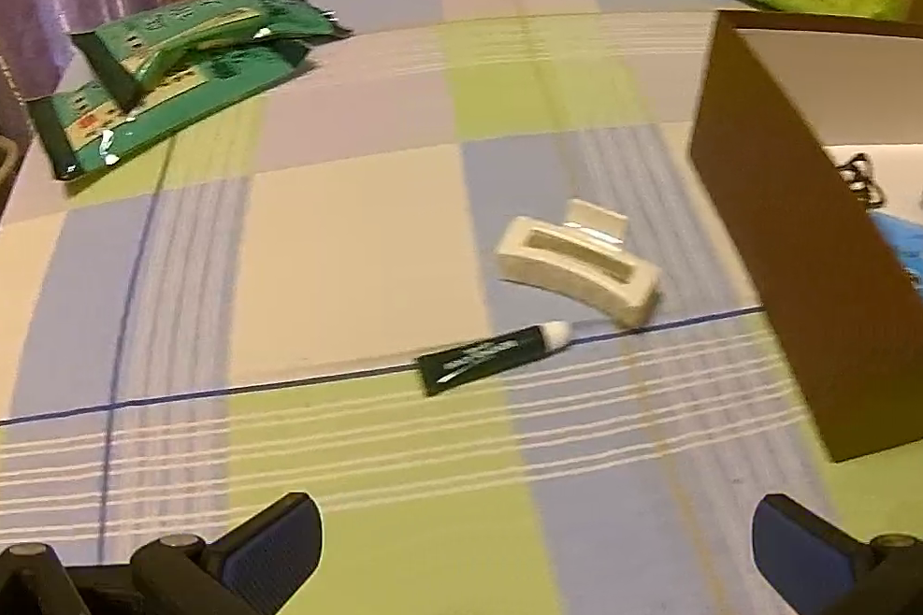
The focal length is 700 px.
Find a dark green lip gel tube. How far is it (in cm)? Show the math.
Position in the image: (449, 367)
Edges: (422, 376), (569, 330)
Span in pixels = sqrt((569 - 422)^2 + (376 - 330)^2) = 154 px
Real span ≈ 8.1 cm
Distance = focal length * real span / span in pixels = 700 * 8.1 / 154 = 36.8 cm
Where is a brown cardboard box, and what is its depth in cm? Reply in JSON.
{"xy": [886, 376], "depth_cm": 28.1}
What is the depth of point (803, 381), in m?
0.36
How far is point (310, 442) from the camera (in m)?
0.33
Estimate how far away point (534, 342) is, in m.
0.37
